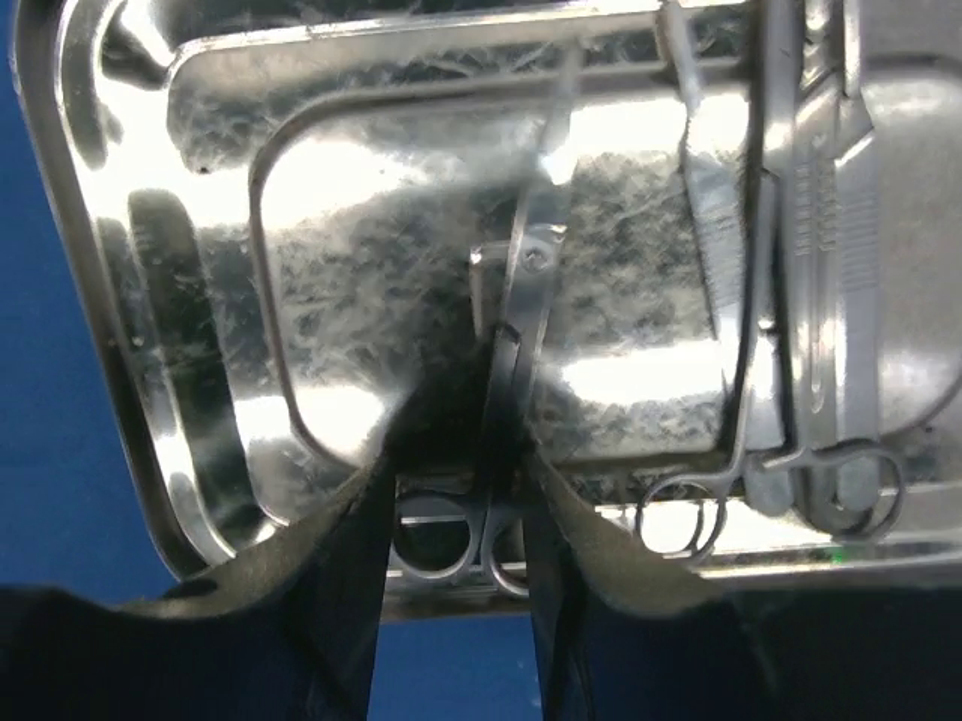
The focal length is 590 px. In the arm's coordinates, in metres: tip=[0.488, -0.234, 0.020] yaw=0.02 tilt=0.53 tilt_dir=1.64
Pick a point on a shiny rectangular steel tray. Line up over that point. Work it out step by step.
Shiny rectangular steel tray: at (286, 179)
Spot straight below the gripper: (458, 461)
Error right in the image ≈ -0.037 m
Error up in the image ≈ 0.068 m
Image right, in the arm's axes = (cos(yaw), sin(yaw)) = (cos(0.02), sin(0.02)) = (1.000, 0.020)
Image up, in the arm's axes = (-sin(yaw), cos(yaw)) = (-0.020, 1.000)
Move = error right · image right + error up · image up = -0.037 · (1.000, 0.020) + 0.068 · (-0.020, 1.000) = (-0.038, 0.067) m
New position = tip + move = (0.488, -0.234) + (-0.038, 0.067) = (0.450, -0.167) m
Distance to move = √((-0.038)² + 0.067²) = 0.077 m
Lined up before the move (within 0.02 m)? 0.077 ≥ 0.02, so no
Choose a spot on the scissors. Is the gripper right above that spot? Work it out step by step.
Scissors: at (489, 506)
Spot straight below the gripper: (458, 461)
Error right in the image ≈ 0.008 m
Error up in the image ≈ -0.011 m
Image right, in the arm's axes = (cos(yaw), sin(yaw)) = (cos(0.02), sin(0.02)) = (1.000, 0.020)
Image up, in the arm's axes = (-sin(yaw), cos(yaw)) = (-0.020, 1.000)
Move = error right · image right + error up · image up = 0.008 · (1.000, 0.020) + (-0.011) · (-0.020, 1.000) = (0.008, -0.011) m
New position = tip + move = (0.488, -0.234) + (0.008, -0.011) = (0.496, -0.245) m
Distance to move = √(0.008² + (-0.011)²) = 0.014 m
Lined up (within 0.02 m)? 0.014 < 0.02, so yes
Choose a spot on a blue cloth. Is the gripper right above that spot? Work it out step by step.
Blue cloth: at (71, 521)
Spot straight below the gripper: (458, 461)
Error right in the image ≈ -0.103 m
Error up in the image ≈ -0.020 m
Image right, in the arm's axes = (cos(yaw), sin(yaw)) = (cos(0.02), sin(0.02)) = (1.000, 0.020)
Image up, in the arm's axes = (-sin(yaw), cos(yaw)) = (-0.020, 1.000)
Move = error right · image right + error up · image up = -0.103 · (1.000, 0.020) + (-0.020) · (-0.020, 1.000) = (-0.103, -0.022) m
New position = tip + move = (0.488, -0.234) + (-0.103, -0.022) = (0.385, -0.256) m
Distance to move = √((-0.103)² + (-0.022)²) = 0.105 m
Lined up (within 0.02 m)? 0.105 ≥ 0.02, so no
